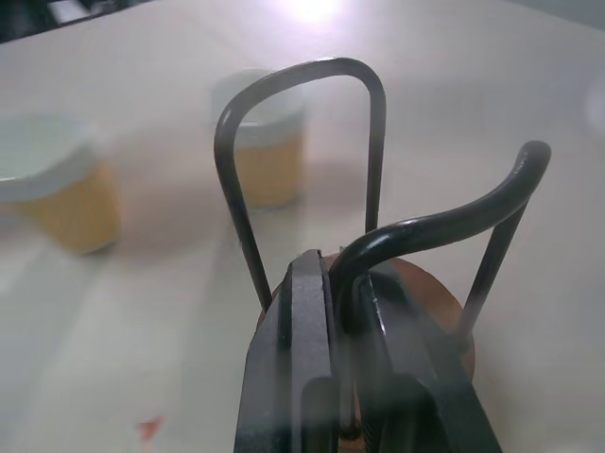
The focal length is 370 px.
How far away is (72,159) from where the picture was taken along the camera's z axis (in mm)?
242

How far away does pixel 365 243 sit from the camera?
0.074 metres

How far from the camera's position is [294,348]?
63 mm

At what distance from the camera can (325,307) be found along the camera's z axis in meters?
0.069

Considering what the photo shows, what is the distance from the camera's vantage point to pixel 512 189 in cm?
7.3

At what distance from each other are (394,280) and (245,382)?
34 millimetres

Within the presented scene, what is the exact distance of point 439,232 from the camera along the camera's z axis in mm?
71

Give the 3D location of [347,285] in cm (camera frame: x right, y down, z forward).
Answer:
(1.0, 1.2, 7.6)

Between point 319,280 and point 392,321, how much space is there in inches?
0.65

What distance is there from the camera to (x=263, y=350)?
0.214 feet

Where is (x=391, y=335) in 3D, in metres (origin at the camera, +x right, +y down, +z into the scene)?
(0.016, 0.019, 0.065)

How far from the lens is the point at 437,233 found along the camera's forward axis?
7.1 cm

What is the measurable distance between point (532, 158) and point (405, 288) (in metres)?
0.040

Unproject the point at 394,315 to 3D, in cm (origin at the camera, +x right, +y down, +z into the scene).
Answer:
(1.8, 1.6, 6.8)

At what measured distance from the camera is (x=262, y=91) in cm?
10.5
